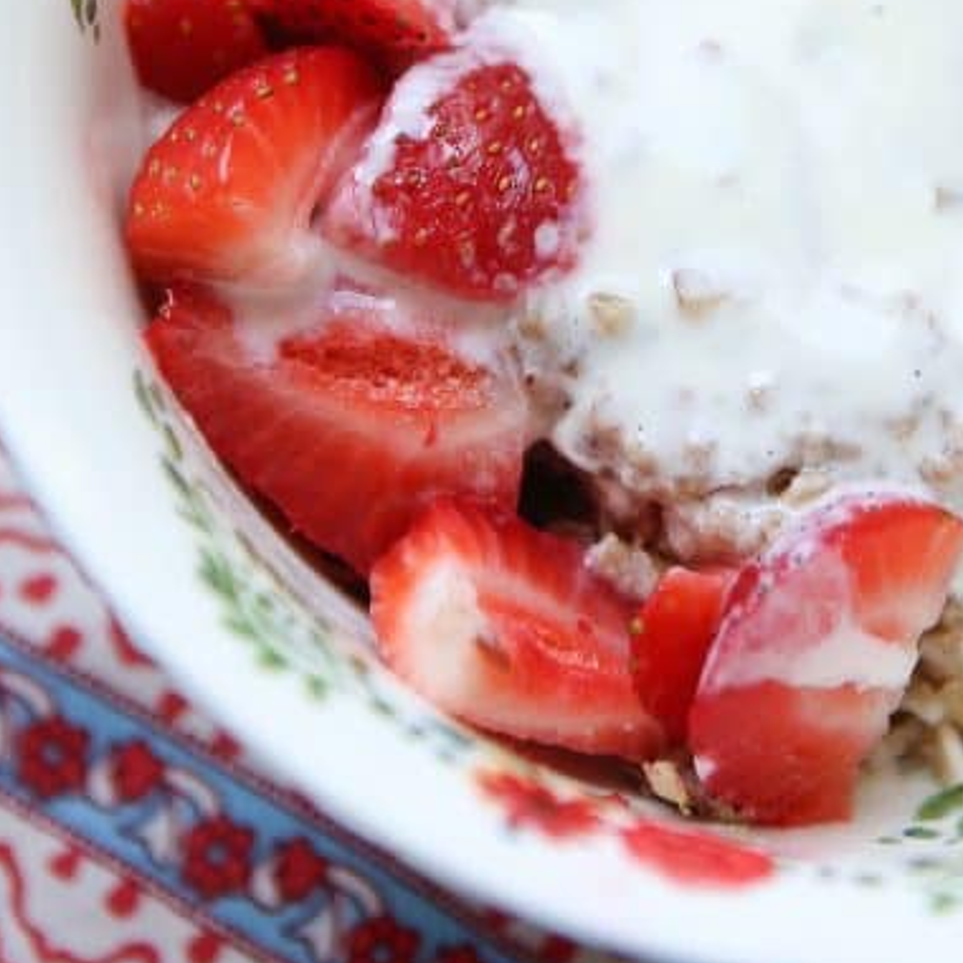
Input: From where this photo was taken, how far away is the sliced strawberry near (343, 416) in inches?
Output: 10.4 inches
Input: How much distance separates the camera from point (644, 358) in inches?
Output: 10.5 inches
Input: Point (133, 100) is less than 20 inches from camera, true?
Output: Yes
